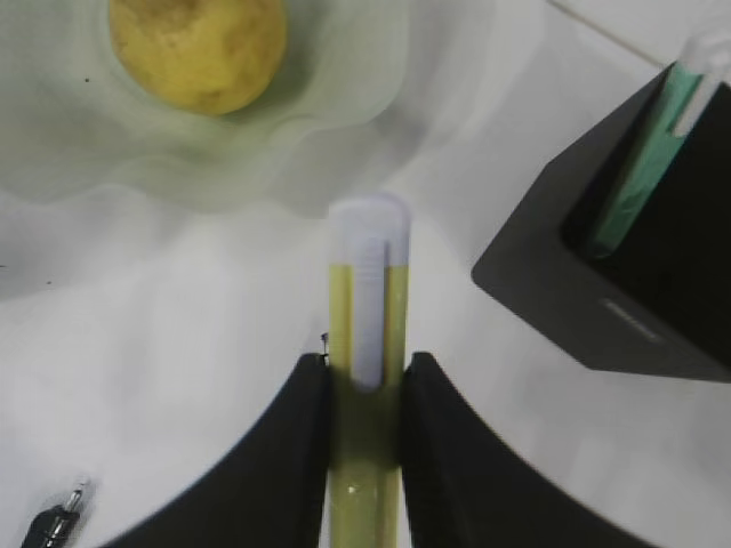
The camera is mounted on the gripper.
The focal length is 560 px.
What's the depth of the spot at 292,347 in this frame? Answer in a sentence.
Looking through the camera, the spot at 292,347 is about 256mm away.
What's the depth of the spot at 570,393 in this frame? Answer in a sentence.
Looking through the camera, the spot at 570,393 is about 260mm away.
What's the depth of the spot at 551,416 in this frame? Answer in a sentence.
Looking through the camera, the spot at 551,416 is about 258mm away.
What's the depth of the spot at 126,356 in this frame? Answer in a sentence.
Looking through the camera, the spot at 126,356 is about 251mm away.
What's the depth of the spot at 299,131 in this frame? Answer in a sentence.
Looking through the camera, the spot at 299,131 is about 271mm away.
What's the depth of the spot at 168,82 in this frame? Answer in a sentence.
Looking through the camera, the spot at 168,82 is about 229mm away.
